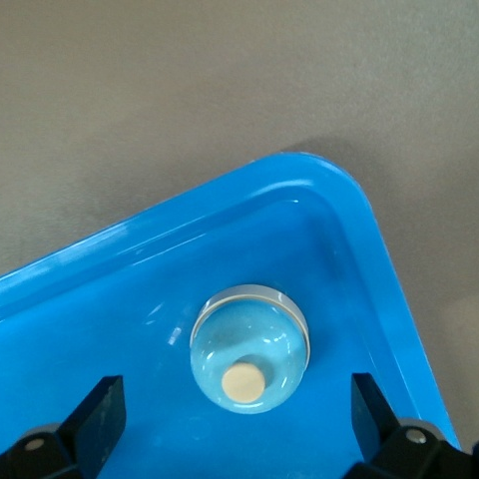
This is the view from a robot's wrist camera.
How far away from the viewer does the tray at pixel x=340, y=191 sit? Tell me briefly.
I'd say 6.5 inches.
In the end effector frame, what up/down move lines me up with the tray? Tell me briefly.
Moving 3.2 inches up aligns it.
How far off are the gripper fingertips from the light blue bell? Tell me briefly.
It's 0.7 inches.
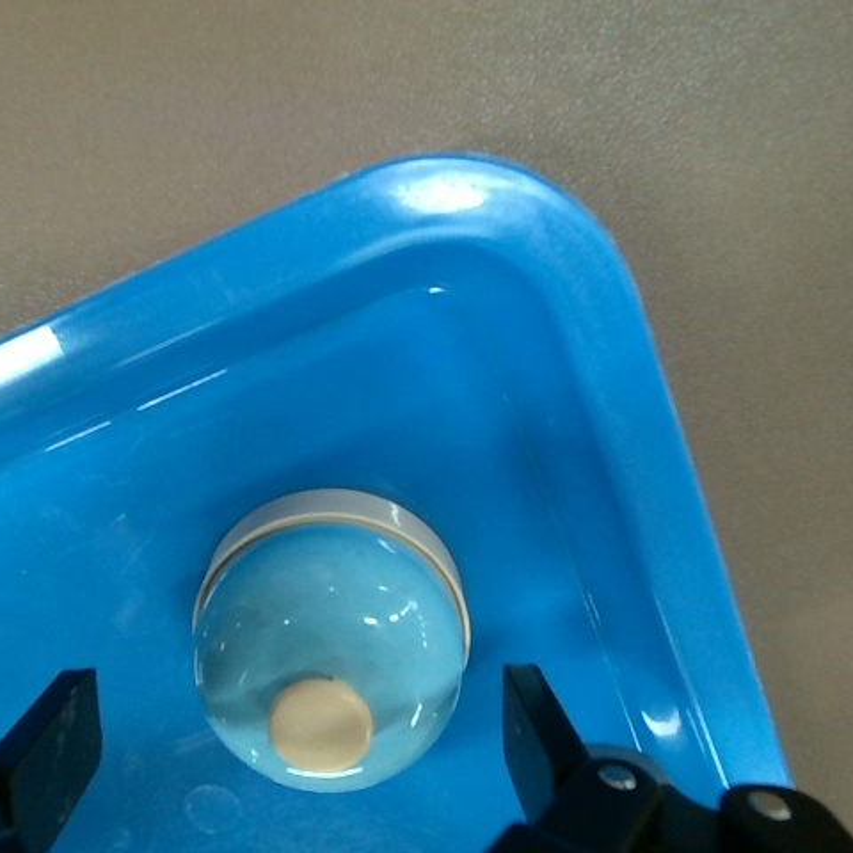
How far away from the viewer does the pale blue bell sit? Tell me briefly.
I'd say 5.1 inches.
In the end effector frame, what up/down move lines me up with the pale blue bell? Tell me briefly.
Moving 0.9 inches up aligns it.
